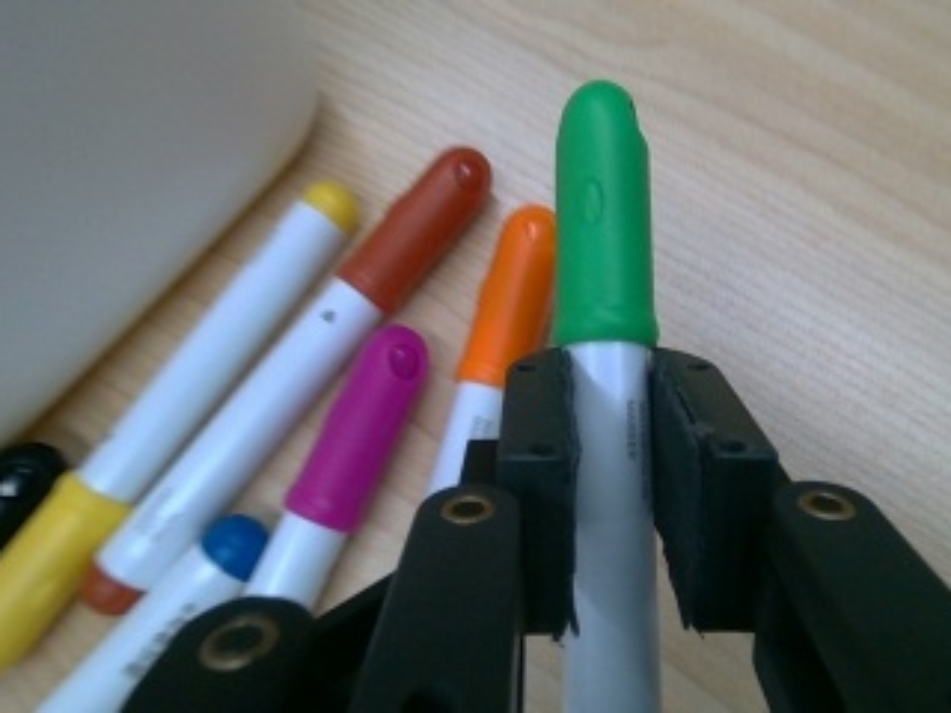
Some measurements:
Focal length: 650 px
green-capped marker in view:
Yes.
